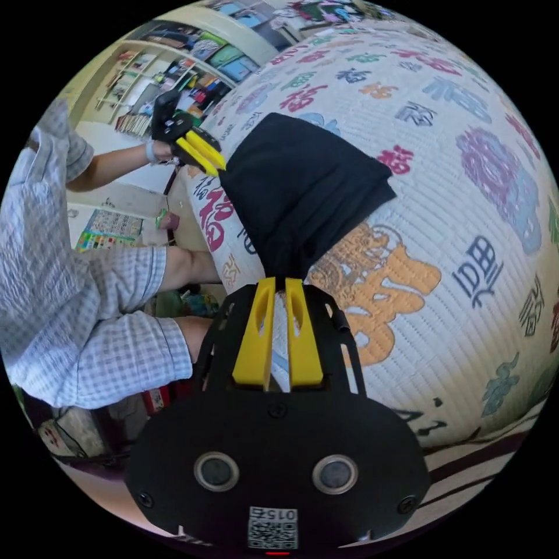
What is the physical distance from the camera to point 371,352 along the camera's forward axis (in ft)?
0.517

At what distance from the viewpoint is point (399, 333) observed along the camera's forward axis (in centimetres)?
14.1

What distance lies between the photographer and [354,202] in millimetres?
165

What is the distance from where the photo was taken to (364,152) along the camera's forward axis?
0.160 meters

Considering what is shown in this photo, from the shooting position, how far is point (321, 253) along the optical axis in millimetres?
190

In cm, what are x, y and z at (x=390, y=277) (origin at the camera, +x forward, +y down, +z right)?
(15.0, -0.7, 11.9)

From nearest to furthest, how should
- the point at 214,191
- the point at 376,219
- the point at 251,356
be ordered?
the point at 251,356 → the point at 376,219 → the point at 214,191

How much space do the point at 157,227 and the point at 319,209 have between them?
7.288ft

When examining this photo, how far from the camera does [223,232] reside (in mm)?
325

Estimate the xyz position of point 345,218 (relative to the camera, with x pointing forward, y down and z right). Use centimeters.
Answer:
(17.1, -7.6, 7.7)

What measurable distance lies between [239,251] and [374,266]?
224 millimetres

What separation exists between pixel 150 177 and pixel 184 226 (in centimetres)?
149.3

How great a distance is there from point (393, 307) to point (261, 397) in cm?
16.3

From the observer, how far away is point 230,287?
0.306 m

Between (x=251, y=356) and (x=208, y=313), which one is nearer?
(x=251, y=356)

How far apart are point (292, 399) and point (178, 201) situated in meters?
2.667

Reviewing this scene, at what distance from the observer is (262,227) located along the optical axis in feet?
0.749

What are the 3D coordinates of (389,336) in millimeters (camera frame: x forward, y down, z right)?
(147, 56, 120)

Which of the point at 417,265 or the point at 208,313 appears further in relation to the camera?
the point at 208,313

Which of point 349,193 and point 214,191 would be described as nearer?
point 349,193

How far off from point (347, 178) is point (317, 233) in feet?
0.268

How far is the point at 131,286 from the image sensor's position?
0.320m

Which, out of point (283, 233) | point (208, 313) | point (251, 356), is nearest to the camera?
point (251, 356)
